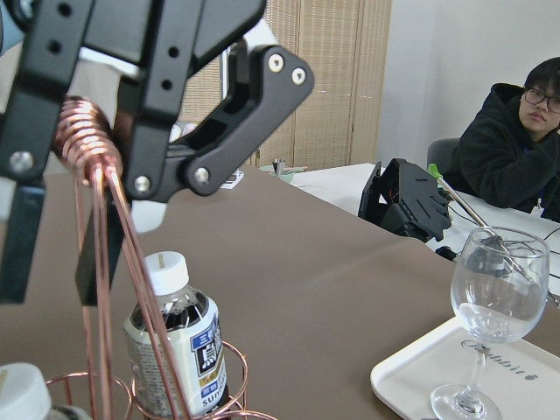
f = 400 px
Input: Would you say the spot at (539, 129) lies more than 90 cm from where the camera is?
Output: yes
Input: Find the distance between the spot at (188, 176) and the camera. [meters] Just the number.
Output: 0.136
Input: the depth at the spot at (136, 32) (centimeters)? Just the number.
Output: 11.4
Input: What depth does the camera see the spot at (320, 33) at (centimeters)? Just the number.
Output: 214.7
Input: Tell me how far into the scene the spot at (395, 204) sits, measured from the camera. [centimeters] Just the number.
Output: 90.2
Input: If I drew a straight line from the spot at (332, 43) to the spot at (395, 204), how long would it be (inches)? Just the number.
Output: 62.2
